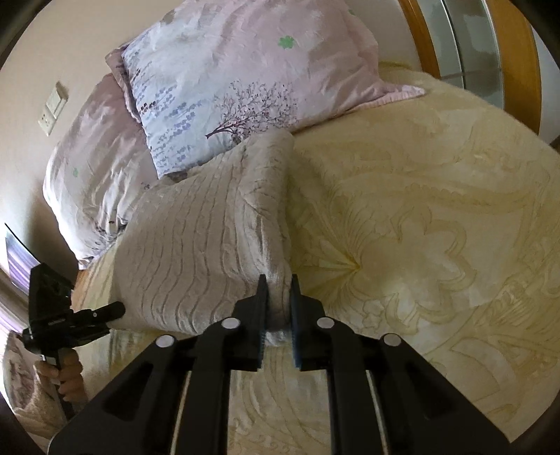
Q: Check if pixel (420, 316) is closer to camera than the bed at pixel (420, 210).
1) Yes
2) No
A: 1
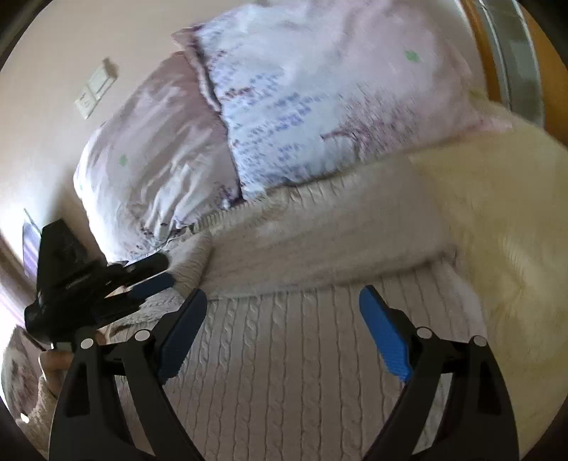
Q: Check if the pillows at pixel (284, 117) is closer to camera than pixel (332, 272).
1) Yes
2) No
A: 2
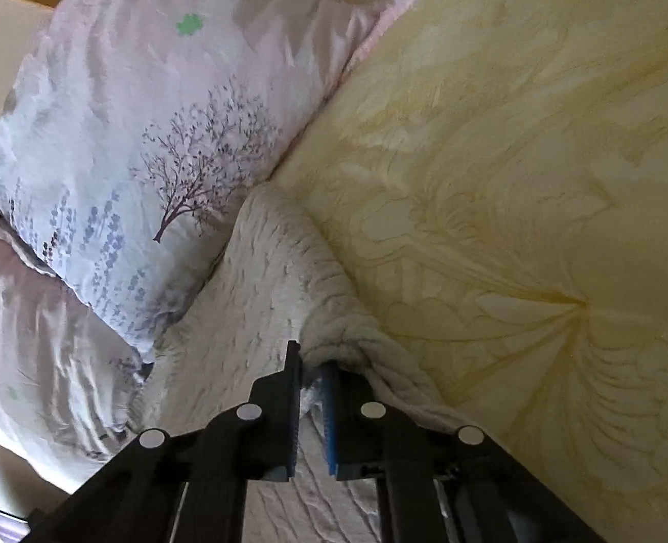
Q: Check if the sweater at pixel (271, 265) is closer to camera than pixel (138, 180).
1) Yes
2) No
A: 1
